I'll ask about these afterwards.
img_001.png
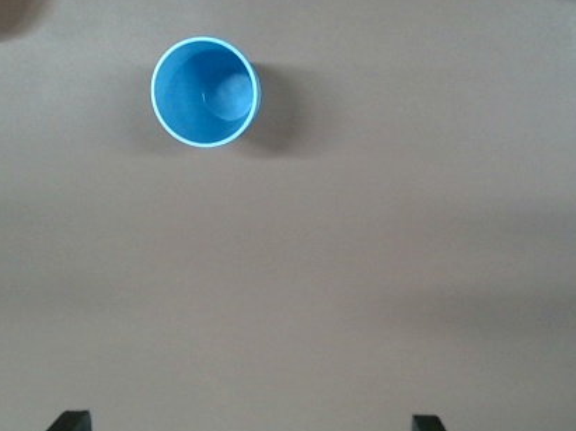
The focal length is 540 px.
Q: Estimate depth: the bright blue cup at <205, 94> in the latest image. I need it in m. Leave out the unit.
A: 0.495
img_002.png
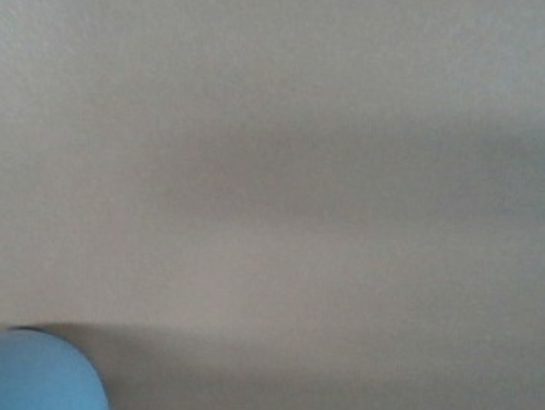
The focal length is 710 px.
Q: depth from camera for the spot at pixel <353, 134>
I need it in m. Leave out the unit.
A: 0.225
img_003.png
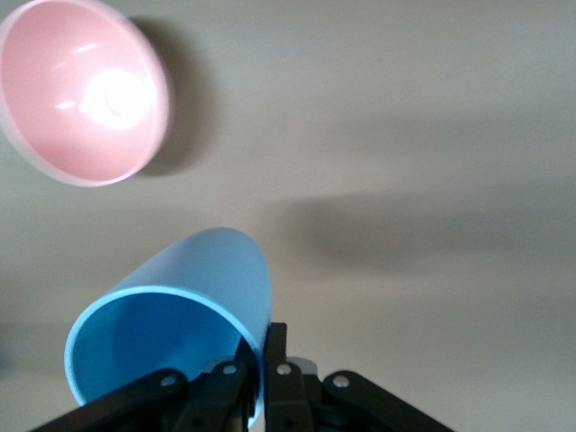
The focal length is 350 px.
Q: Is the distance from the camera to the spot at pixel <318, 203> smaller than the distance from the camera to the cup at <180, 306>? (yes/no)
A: No.
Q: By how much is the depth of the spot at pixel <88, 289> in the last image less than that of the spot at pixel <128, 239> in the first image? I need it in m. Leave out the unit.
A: 0.156
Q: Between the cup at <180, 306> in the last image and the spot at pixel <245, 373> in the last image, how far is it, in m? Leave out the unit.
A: 0.090
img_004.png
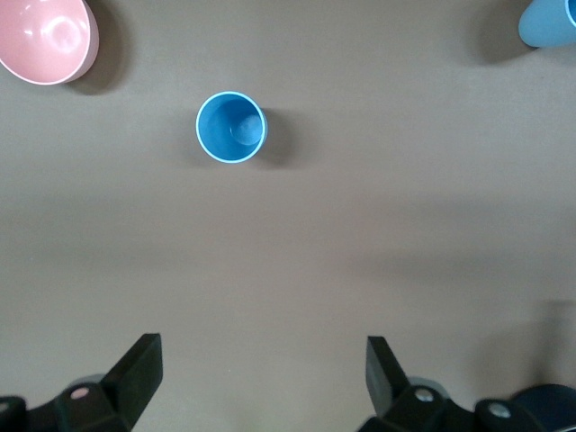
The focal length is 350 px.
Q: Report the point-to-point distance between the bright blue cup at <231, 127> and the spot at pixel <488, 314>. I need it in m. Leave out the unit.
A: 0.483
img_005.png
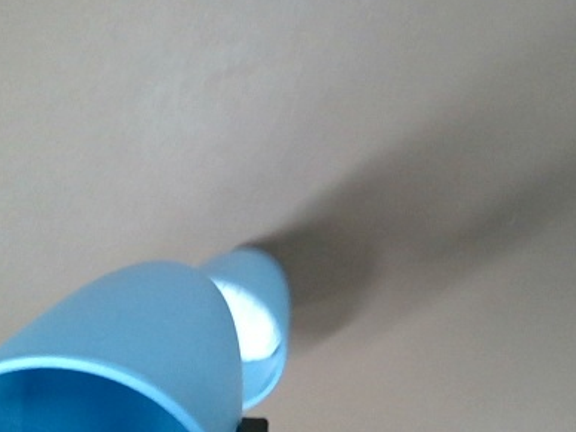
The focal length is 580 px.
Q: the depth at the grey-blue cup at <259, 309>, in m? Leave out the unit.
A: 0.333
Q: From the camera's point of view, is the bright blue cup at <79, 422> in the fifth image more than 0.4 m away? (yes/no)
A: No.
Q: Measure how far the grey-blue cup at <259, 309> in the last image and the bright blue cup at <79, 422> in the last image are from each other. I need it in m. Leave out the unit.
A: 0.162
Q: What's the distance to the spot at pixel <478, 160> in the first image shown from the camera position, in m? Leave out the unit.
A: 0.497
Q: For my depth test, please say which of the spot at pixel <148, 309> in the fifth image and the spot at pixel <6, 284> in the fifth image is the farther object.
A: spot at pixel <6, 284> in the fifth image
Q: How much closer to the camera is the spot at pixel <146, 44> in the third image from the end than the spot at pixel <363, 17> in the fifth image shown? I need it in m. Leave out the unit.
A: 0.103
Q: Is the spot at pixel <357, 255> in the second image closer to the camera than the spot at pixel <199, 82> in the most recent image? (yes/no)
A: Yes.
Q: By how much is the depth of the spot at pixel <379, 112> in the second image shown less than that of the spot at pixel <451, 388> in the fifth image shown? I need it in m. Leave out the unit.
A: 0.183
